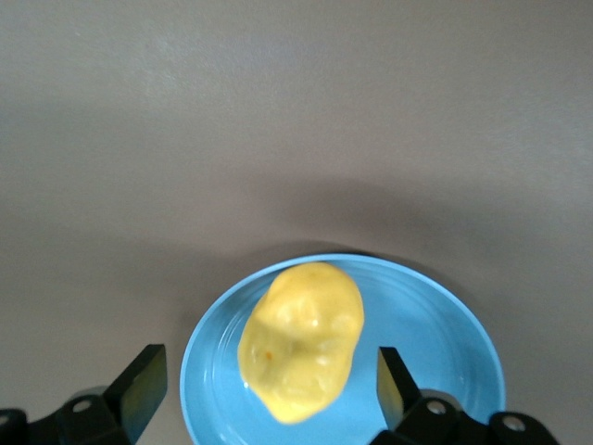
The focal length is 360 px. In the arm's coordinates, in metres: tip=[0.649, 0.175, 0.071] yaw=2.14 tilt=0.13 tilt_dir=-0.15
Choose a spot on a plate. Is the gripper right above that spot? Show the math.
Plate: pixel (412, 314)
Where the gripper would land: (280, 333)
Gap right in the picture ~ 0.075 m
Gap up in the picture ~ -0.007 m, after correcting for the viewing angle (in raw pixels, the point is above the landing spot)
Picture right, in the arm's axes = (cos(yaw), sin(yaw)) = (cos(2.14), sin(2.14)) = (-0.539, 0.842)
Picture up, in the arm's axes = (-sin(yaw), cos(yaw)) = (-0.842, -0.539)
Move = gap right * picture right + gap up * picture up = 0.075 * (-0.539, 0.842) + (-0.007) * (-0.842, -0.539) = (-0.035, 0.067) m
New position = tip + move = (0.649, 0.175) + (-0.035, 0.067) = (0.614, 0.242) m
Length of the move = sqrt((-0.035)**2 + 0.067**2) = 0.076 m
Lined up (within 0.02 m)? 0.076 >= 0.02, so no
